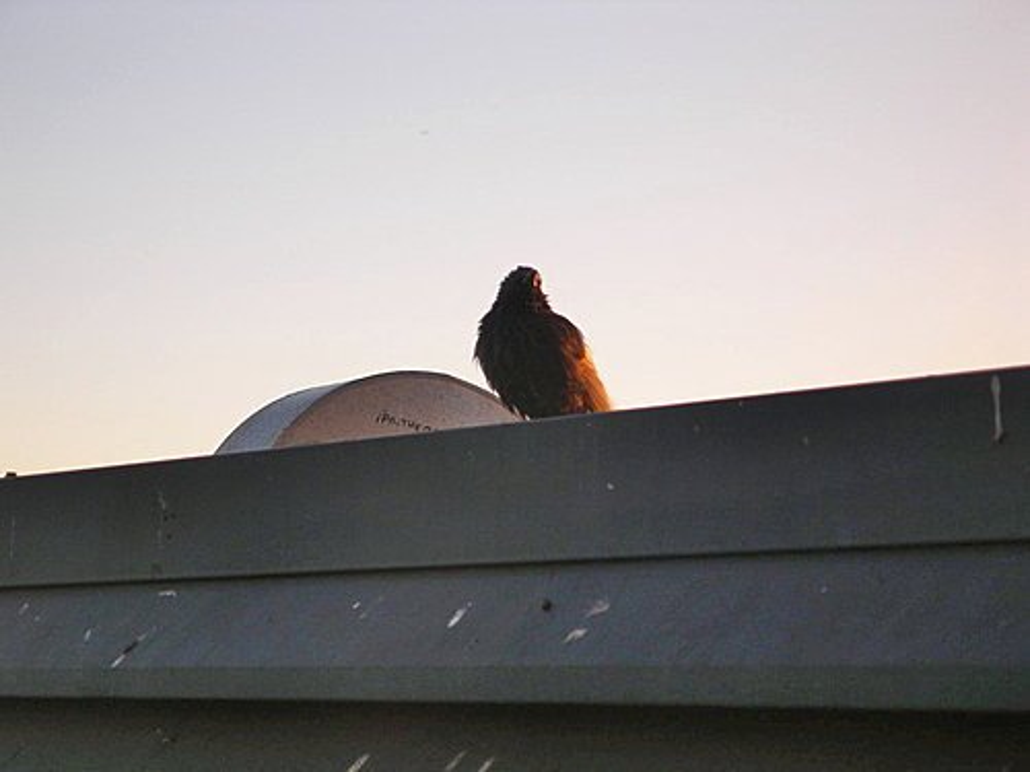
Tell me how much more distant the surface at [134, 608] is than the surface at [732, 616]. Use a full sentence.
Answer:
The extra depth of the surface at [134, 608] over the surface at [732, 616] is 0.39 m.
Tell me: the surface at [802, 548] or the dark bird silhouette, which is nearer the camera? Use a full sentence.
Answer:
For the surface at [802, 548] versus the dark bird silhouette, closer to the camera is the surface at [802, 548].
Judge whether the surface at [590, 598] lies more than 1 m away from the camera.
Answer:
Yes
